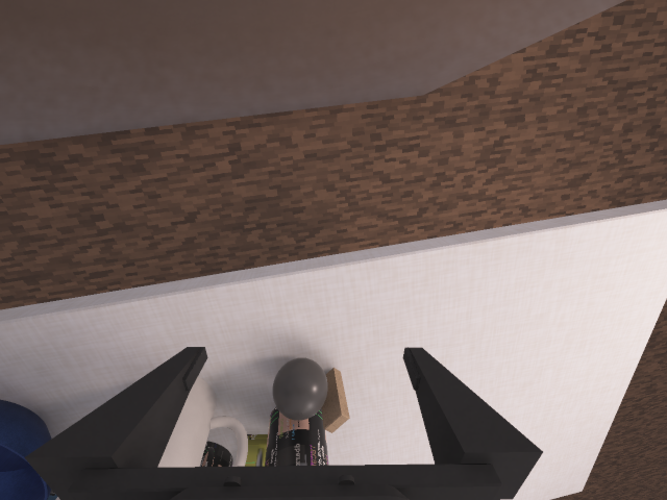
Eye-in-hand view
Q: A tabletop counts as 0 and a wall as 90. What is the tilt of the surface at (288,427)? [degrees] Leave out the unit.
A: 90
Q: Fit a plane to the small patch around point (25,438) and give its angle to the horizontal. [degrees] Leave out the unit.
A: 62
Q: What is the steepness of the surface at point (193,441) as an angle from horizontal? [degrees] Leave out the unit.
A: 88
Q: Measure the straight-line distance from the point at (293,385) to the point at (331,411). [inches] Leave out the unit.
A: 2
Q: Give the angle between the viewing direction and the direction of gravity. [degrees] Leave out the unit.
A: 22
